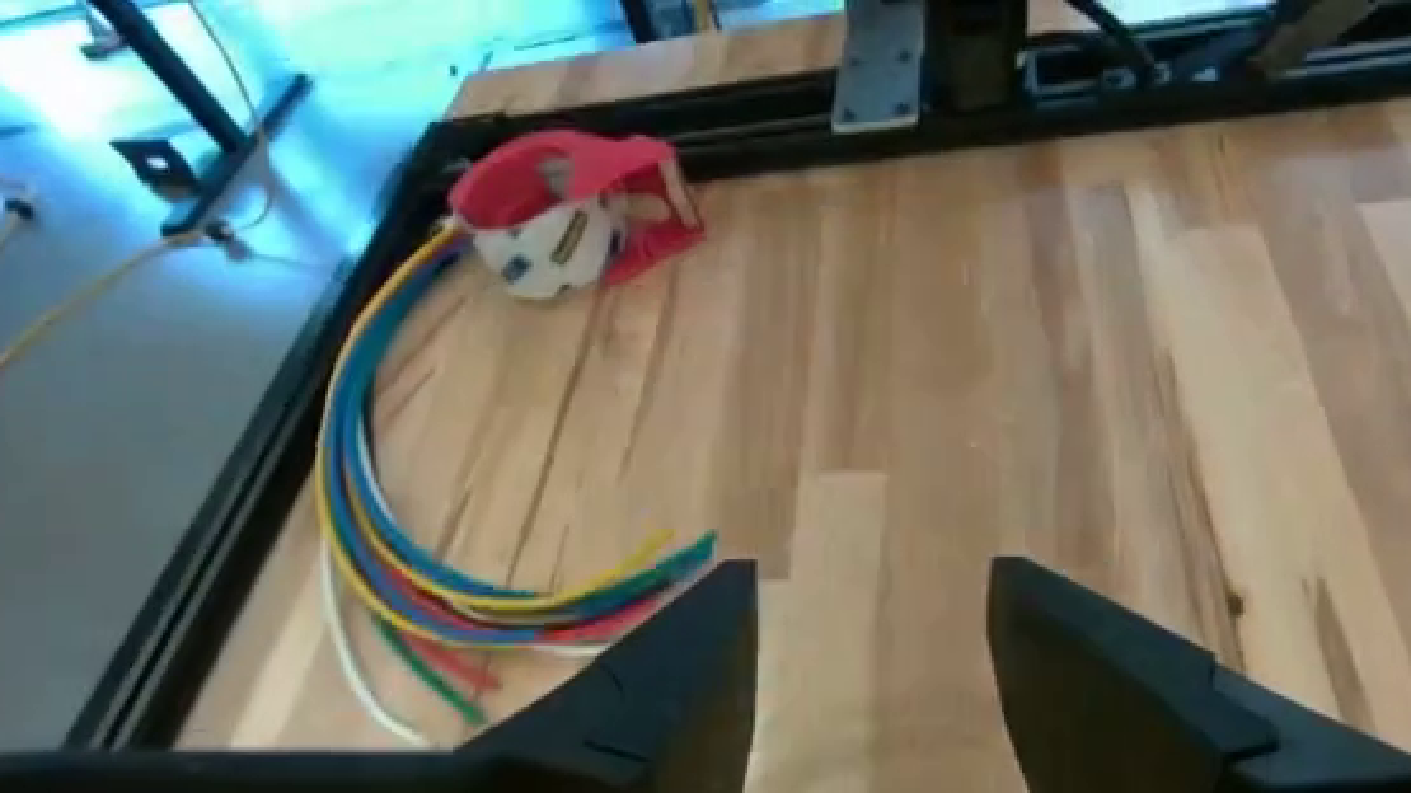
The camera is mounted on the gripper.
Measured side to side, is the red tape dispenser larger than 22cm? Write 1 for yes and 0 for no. 0
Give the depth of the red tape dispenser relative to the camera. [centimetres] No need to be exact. Approximately 44cm.
